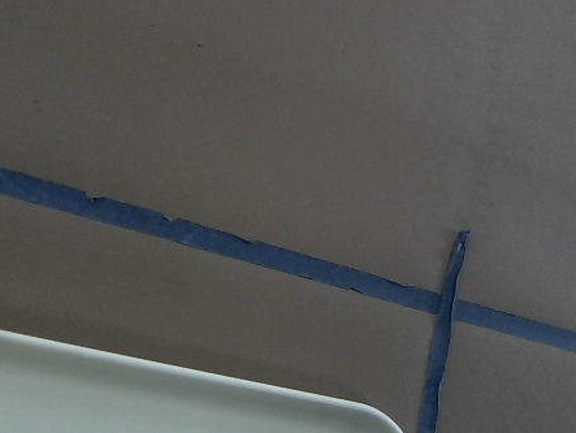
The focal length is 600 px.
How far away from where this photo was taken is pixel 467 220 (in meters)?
0.294

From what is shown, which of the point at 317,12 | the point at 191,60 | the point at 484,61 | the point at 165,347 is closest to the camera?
the point at 165,347

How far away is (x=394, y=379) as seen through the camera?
0.884 feet

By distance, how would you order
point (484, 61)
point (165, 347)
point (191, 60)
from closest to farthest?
1. point (165, 347)
2. point (191, 60)
3. point (484, 61)

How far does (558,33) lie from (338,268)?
19.0 centimetres

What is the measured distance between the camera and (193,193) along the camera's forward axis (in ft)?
0.839

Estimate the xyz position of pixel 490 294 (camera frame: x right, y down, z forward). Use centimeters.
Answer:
(9.9, 3.8, 29.1)

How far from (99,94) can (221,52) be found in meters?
0.056

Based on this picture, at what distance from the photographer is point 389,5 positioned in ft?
0.981

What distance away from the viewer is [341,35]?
28.8cm

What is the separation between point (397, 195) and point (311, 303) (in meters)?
0.067

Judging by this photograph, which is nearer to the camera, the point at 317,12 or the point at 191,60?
the point at 191,60

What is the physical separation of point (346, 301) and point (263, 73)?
0.109 metres

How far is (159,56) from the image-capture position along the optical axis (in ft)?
0.855

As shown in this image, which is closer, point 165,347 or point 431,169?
point 165,347

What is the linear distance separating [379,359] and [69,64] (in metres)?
0.181

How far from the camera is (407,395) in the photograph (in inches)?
10.63

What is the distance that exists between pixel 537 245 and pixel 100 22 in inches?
9.14

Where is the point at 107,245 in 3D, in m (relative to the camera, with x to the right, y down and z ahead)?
(-0.071, 0.011, 0.242)

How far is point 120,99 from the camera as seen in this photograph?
0.253 m

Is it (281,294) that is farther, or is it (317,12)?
(317,12)

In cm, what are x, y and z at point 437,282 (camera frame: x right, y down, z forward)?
(7.1, 3.1, 28.3)

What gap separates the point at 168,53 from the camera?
10.31 inches
